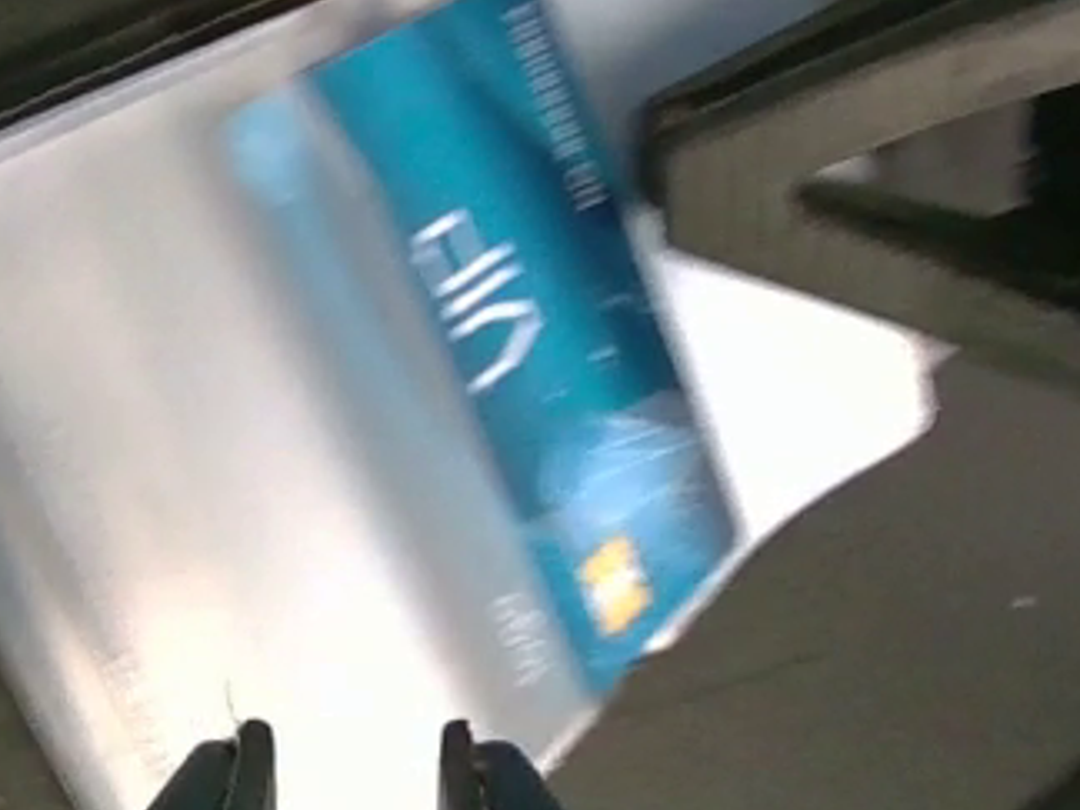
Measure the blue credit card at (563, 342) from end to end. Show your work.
Real span: about 8.3 cm
Edges: (414, 23), (687, 606)
Span in pixels = sqrt((687 - 414)^2 + (606 - 23)^2) = 644 px
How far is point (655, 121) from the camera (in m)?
0.163
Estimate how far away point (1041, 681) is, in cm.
24.9
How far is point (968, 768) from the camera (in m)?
0.234
